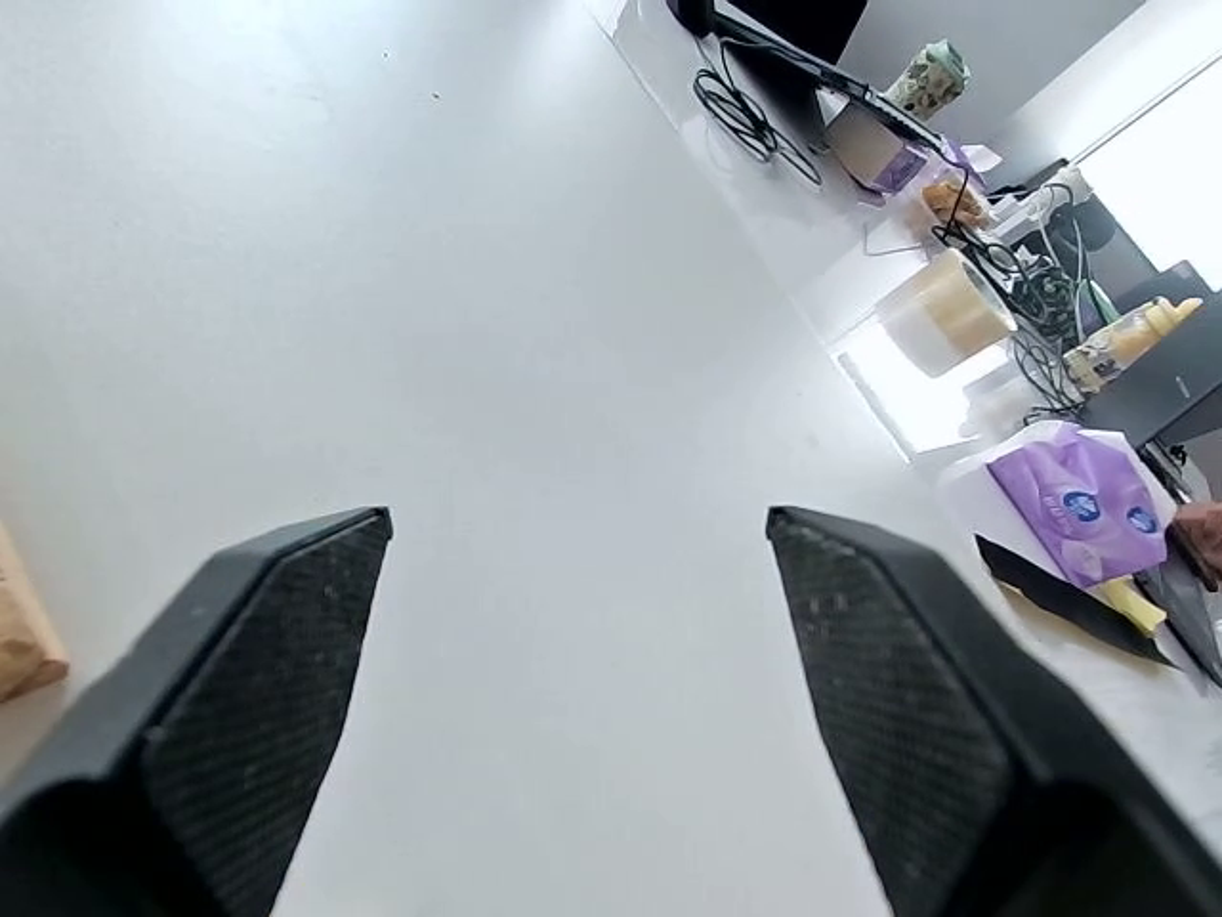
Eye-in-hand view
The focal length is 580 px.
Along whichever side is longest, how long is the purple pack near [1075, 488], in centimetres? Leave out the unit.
11.5
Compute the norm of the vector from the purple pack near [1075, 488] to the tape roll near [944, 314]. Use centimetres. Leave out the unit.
23.6
